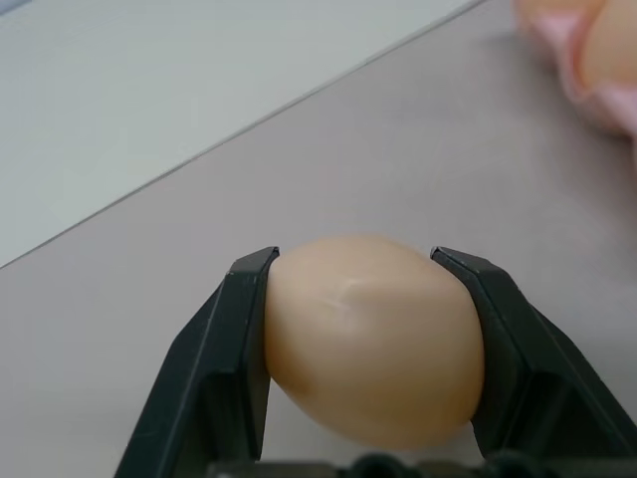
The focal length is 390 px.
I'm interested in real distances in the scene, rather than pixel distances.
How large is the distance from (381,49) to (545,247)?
118 millimetres

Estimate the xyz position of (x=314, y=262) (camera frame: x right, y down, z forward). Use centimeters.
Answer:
(-0.1, 0.4, 7.7)

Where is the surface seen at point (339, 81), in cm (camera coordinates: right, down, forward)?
(0.9, -7.1, 17.4)

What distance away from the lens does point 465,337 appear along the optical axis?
6.9 cm

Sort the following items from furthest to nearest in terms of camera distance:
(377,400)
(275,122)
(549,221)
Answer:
(275,122)
(549,221)
(377,400)

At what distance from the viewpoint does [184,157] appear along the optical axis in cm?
17.3

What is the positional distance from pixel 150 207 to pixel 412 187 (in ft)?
0.344

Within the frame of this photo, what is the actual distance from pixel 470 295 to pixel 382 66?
131mm

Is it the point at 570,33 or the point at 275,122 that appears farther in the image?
the point at 275,122

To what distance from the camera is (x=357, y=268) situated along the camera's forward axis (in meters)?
0.073

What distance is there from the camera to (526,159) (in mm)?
128

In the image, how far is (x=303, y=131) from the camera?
162 mm

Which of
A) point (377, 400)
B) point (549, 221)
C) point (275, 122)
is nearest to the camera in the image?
point (377, 400)

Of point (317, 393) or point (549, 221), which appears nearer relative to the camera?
point (317, 393)

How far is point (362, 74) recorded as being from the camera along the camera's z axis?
173mm

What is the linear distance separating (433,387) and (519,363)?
0.014 meters

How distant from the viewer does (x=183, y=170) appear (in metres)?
0.168

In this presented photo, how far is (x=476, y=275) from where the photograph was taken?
3.06 inches

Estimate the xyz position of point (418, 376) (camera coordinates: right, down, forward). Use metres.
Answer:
(0.017, 0.023, 0.066)

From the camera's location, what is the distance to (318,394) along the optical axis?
6.9cm
